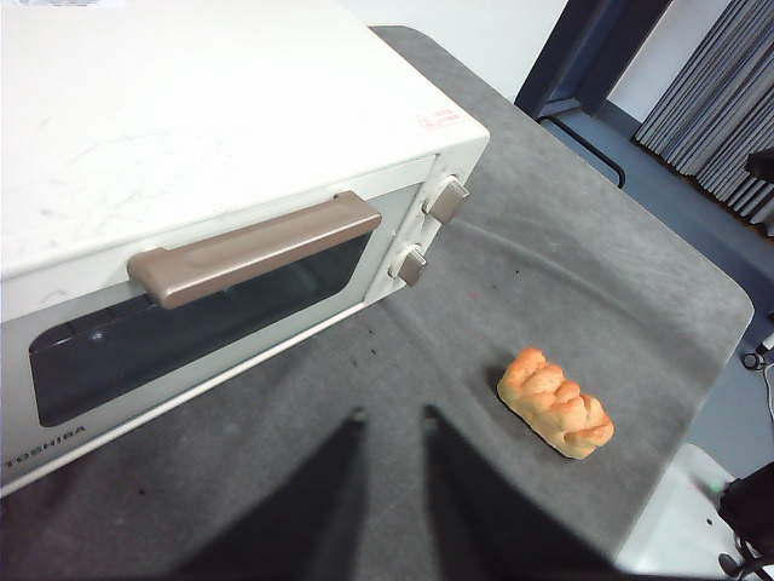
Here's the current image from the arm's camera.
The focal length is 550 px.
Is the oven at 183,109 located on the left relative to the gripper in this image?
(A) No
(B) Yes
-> B
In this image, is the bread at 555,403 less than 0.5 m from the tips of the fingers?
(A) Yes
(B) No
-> A
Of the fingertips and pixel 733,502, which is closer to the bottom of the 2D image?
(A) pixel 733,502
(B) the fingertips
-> A
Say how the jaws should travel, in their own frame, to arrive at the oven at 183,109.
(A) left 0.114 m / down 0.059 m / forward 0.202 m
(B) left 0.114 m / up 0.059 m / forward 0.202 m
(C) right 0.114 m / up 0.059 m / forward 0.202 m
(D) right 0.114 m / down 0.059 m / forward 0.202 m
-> B
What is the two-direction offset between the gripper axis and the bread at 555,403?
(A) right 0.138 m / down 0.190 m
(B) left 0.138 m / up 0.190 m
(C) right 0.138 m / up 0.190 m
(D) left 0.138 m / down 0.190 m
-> A
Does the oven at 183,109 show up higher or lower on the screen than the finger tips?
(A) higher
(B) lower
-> A
